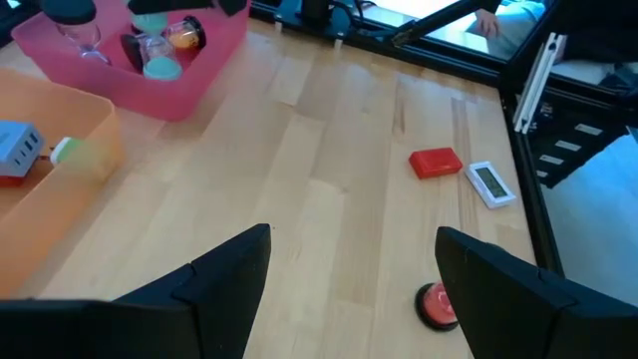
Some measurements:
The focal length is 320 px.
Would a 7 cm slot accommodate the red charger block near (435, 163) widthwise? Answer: yes
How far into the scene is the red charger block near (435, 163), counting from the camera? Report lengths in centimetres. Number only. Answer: 41.8
